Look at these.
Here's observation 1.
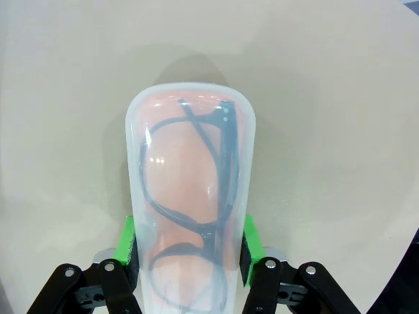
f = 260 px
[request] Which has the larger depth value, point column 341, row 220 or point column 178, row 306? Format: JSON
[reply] {"estimate": "point column 341, row 220"}
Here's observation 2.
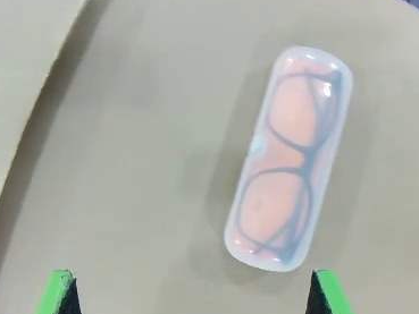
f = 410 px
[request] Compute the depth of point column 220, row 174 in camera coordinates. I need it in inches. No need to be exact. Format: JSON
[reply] {"estimate_in": 12}
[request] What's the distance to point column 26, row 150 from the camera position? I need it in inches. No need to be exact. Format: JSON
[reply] {"estimate_in": 11}
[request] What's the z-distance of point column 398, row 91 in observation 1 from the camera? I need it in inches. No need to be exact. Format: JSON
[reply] {"estimate_in": 6}
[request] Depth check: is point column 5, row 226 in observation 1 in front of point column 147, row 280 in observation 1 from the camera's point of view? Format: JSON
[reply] {"estimate": false}
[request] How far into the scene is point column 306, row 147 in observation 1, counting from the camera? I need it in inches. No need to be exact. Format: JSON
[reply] {"estimate_in": 6}
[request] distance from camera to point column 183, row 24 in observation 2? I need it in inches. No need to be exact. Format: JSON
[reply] {"estimate_in": 12}
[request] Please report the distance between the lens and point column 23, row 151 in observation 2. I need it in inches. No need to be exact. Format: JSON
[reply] {"estimate_in": 11}
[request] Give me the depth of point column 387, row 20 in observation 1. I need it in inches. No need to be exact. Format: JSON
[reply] {"estimate_in": 5}
